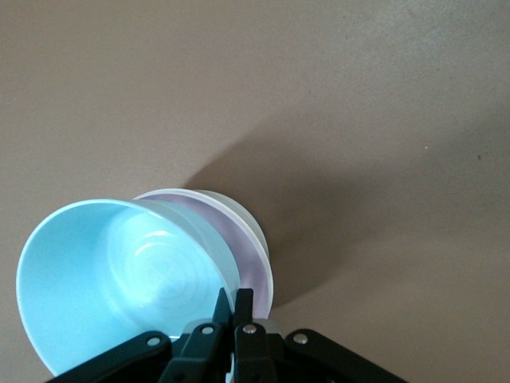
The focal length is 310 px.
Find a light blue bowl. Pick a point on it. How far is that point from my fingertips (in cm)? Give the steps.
Where the fingertips would meet: pixel (236, 305), depth ≈ 16.4 cm
Light blue bowl: pixel (112, 270), depth ≈ 19.5 cm
Ahead = object depth - fingertip depth = 19.5 - 16.4 = 3.1 cm
Right of the fingertips ≈ -8.1 cm
Down from the fingertips ≈ -1.0 cm
Total distance = √(ahead² + right² + down²) = √(3.1² + (-8.1)² + (-1.0)²) = 8.7 cm
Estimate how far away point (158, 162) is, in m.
0.23
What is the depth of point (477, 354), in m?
0.21
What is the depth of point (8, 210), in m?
0.27
